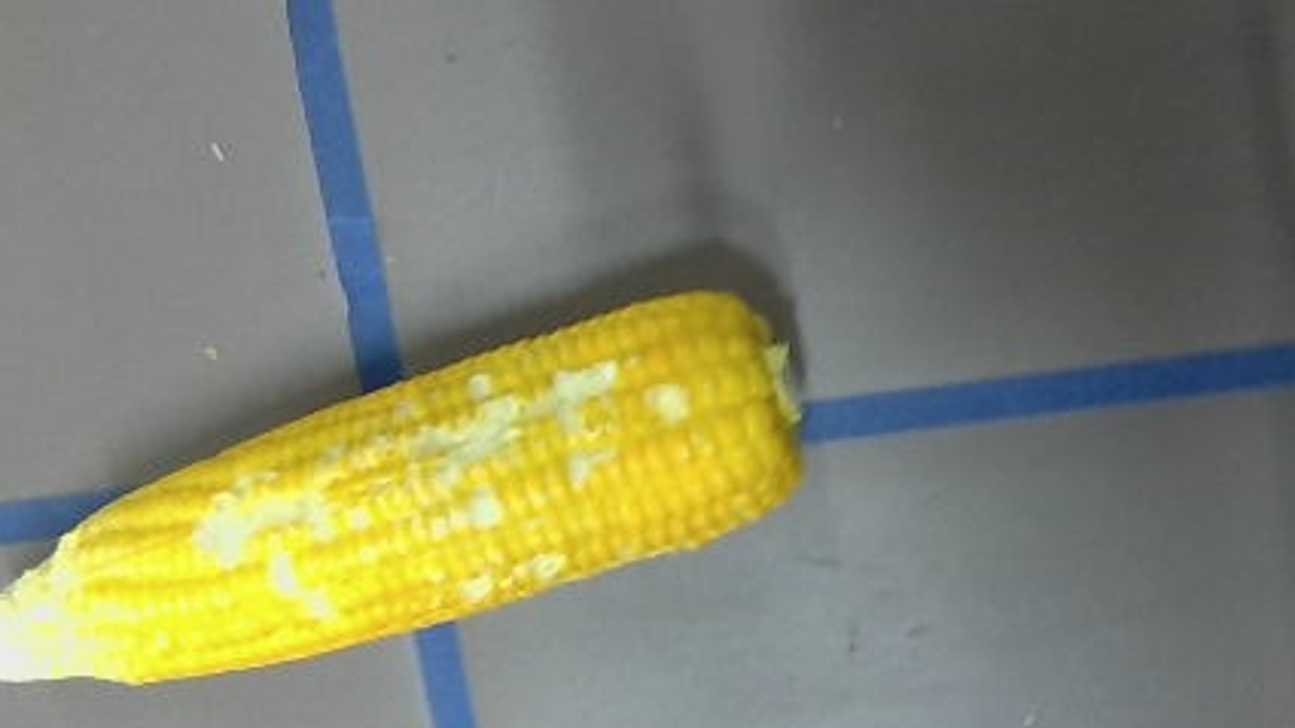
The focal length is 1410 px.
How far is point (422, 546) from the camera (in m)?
0.27
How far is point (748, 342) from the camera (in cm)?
27.6
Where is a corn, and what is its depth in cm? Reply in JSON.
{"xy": [531, 467], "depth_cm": 26.7}
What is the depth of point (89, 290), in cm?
30.6
